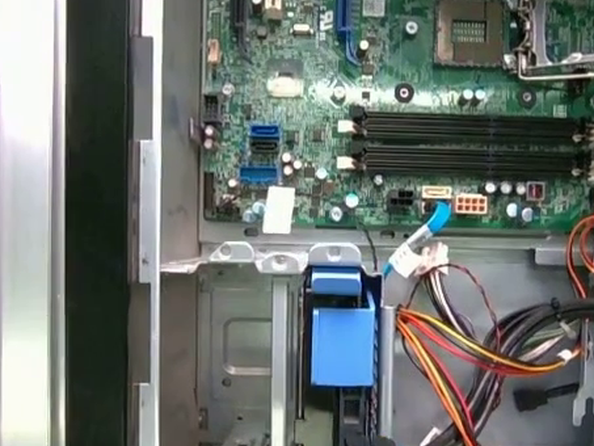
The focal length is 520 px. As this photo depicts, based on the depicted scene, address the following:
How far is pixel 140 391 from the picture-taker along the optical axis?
0.537ft

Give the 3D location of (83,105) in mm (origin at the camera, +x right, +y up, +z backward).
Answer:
(-63, 35, -161)

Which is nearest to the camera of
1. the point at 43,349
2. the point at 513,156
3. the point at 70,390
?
the point at 70,390

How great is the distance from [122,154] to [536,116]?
0.248 m

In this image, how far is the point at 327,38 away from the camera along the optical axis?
31.6cm

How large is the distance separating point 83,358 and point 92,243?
0.035m

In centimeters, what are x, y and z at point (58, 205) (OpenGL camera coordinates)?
(-15.0, 1.1, -34.0)

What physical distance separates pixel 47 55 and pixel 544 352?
0.349 meters

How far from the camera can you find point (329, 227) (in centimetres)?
31.8

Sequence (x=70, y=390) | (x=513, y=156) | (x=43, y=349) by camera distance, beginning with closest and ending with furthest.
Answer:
1. (x=70, y=390)
2. (x=513, y=156)
3. (x=43, y=349)

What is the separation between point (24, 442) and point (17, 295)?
9.5 cm

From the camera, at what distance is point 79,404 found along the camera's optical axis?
0.519 feet

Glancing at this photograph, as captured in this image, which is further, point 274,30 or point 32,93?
point 32,93

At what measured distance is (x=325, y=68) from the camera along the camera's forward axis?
0.316 m

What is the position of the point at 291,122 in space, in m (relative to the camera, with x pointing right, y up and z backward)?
(-0.003, 0.059, -0.315)

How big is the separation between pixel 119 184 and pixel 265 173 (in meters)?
0.157

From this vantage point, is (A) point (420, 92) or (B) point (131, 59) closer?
(B) point (131, 59)

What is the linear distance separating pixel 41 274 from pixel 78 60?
8.58 inches

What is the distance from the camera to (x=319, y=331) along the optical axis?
17.1 centimetres

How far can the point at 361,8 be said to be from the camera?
1.037 ft

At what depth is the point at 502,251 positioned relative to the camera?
1.038ft

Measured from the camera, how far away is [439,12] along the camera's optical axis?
31.2cm

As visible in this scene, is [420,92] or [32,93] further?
[32,93]
